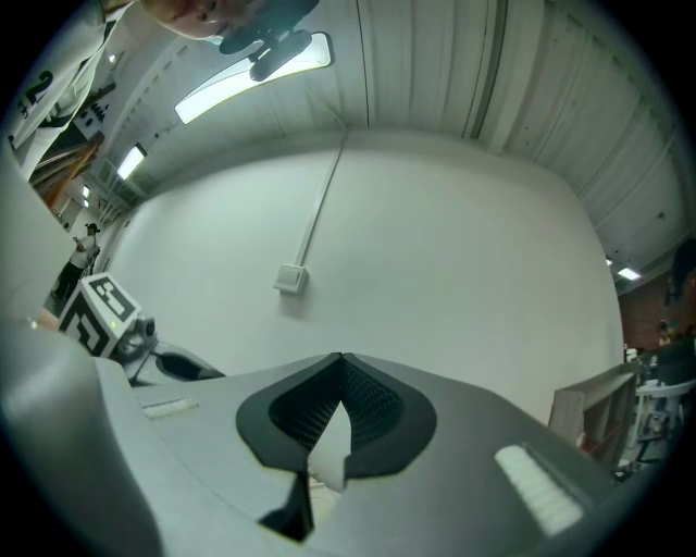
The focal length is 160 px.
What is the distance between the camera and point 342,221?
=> 24.0in.
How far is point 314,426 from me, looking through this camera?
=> 2.7in.
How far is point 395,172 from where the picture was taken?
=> 27.4in.
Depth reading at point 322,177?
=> 29.0in.
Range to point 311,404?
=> 2.7in.
